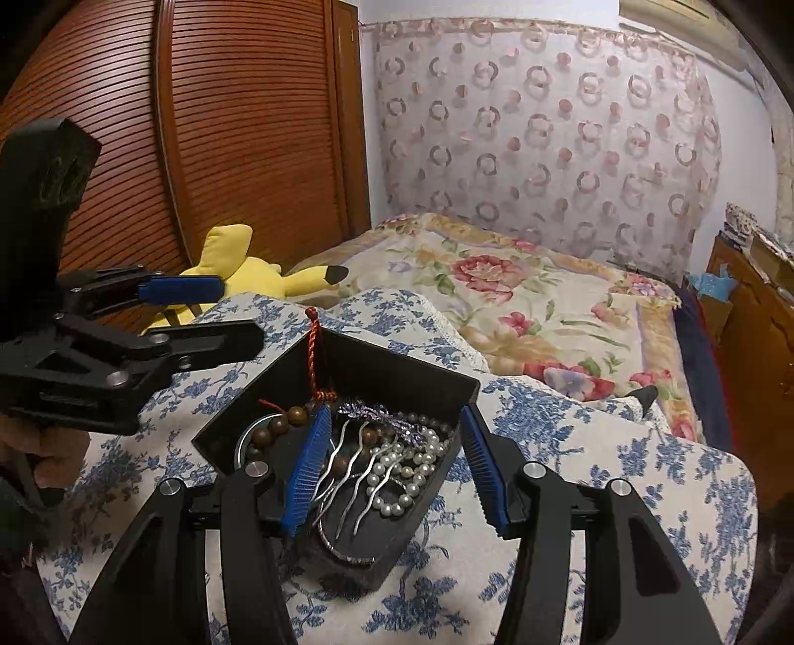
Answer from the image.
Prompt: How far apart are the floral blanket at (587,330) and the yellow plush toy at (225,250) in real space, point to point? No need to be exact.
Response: about 0.93 metres

